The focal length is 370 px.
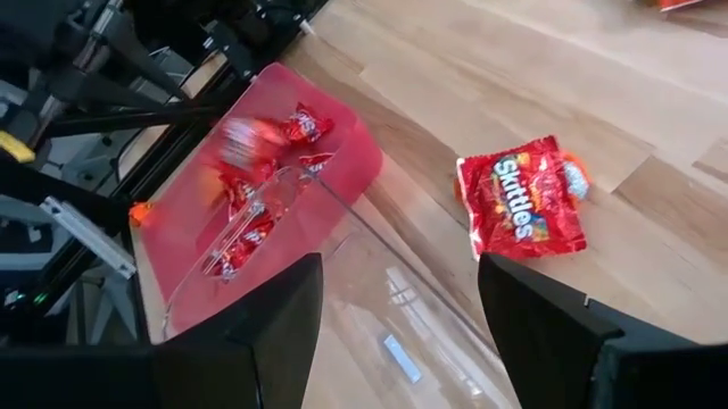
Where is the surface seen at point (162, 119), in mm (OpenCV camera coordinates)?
(-298, -120, 522)

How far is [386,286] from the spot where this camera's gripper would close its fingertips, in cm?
21.4

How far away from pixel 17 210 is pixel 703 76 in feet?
6.65

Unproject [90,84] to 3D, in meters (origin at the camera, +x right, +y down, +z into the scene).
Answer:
(-0.216, -0.092, 0.281)

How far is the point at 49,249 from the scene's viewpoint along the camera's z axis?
1.42 meters

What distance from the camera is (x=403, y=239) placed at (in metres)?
0.33

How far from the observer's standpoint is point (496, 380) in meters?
0.25

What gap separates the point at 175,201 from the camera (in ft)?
1.44

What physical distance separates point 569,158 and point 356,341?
8.64 inches

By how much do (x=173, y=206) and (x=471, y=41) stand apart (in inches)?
15.11

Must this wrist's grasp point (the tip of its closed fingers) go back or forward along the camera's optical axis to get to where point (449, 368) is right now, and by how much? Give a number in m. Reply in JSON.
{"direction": "forward", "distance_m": 0.157}

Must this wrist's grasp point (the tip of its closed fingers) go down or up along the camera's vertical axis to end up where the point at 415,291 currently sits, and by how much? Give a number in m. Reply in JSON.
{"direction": "down", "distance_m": 0.053}

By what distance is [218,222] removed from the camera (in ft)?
1.52

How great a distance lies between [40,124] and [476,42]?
38.0 cm

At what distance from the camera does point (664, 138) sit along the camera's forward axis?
25.3cm

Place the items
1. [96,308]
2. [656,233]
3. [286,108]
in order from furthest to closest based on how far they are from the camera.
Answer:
[96,308] → [286,108] → [656,233]

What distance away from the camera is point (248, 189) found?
0.41 meters

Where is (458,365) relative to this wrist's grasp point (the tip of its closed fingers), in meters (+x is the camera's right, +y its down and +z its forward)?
(0.052, 0.097, 0.154)

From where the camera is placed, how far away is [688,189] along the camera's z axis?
9.25 inches

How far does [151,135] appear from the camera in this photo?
65.4 centimetres

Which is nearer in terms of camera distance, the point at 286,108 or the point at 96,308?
the point at 286,108

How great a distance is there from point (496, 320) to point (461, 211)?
0.724 feet

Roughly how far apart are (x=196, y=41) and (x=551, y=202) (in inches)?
35.92

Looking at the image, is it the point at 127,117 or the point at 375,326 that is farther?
the point at 127,117

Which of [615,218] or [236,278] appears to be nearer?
[615,218]

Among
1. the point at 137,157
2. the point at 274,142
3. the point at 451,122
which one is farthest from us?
the point at 137,157

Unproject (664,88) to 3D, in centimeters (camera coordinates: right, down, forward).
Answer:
(21.3, -8.5, 26.5)
